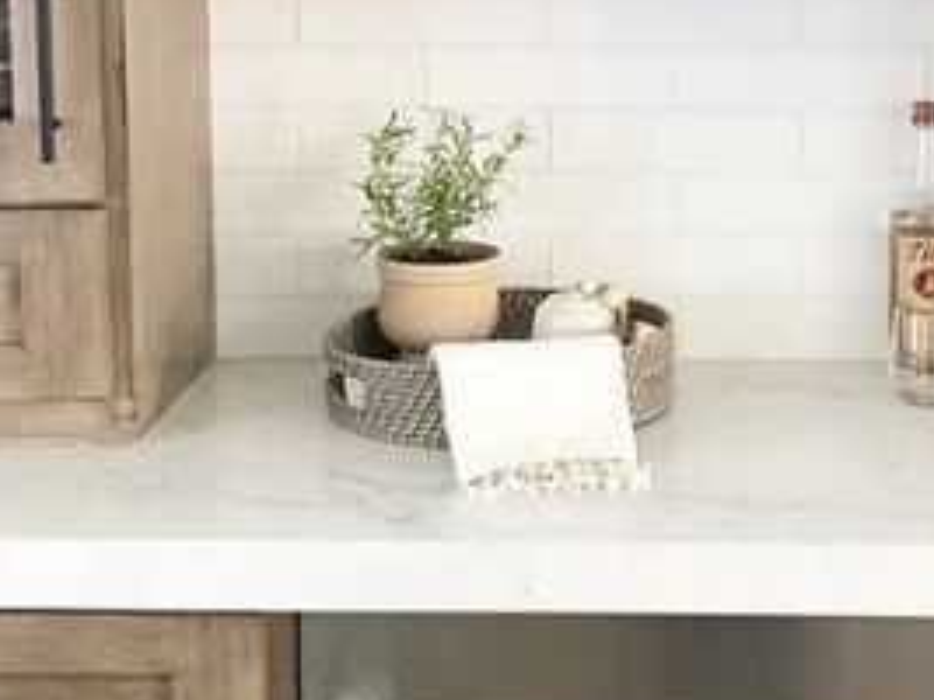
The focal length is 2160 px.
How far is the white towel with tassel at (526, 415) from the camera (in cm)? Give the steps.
Edge pixels: (441, 416), (634, 416)
Real size ≈ 18.6 cm
Size in pixels = 634 - 441 = 193 px
Distance from the camera = focal length * real size / size in pixels = 2160 * 18.6 / 193 = 208.2 cm
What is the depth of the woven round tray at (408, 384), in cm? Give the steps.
Edge pixels: (326, 384), (676, 348)
Real size ≈ 36.1 cm
Size in pixels = sqrt((676 - 326)^2 + (384 - 348)^2) = 352 px
Distance from the camera = focal length * real size / size in pixels = 2160 * 36.1 / 352 = 221.5 cm
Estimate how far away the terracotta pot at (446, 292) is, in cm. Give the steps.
Edge pixels: (375, 298), (501, 298)
Real size ≈ 13.1 cm
Size in pixels = 501 - 375 = 126 px
Distance from the camera = focal length * real size / size in pixels = 2160 * 13.1 / 126 = 224.6 cm
